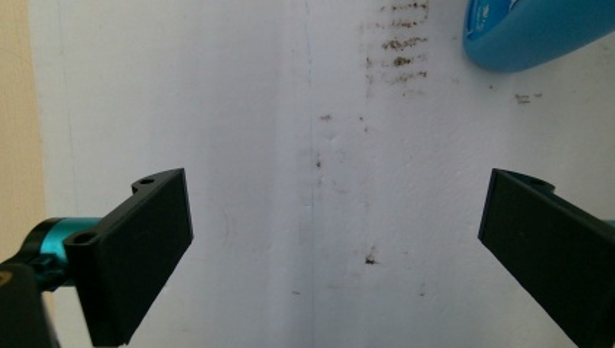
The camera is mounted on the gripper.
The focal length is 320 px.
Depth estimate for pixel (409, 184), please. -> Somewhere near 21.2cm.
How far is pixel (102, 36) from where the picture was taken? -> The camera is 22.1cm from pixel (102, 36).
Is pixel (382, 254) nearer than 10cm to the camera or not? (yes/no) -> No
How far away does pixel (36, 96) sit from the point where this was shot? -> About 23.0cm from the camera.
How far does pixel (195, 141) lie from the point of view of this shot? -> I'd estimate 22.2cm.
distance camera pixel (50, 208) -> Approximately 23.7cm.
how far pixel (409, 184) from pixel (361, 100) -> Best guess: 6.5cm.
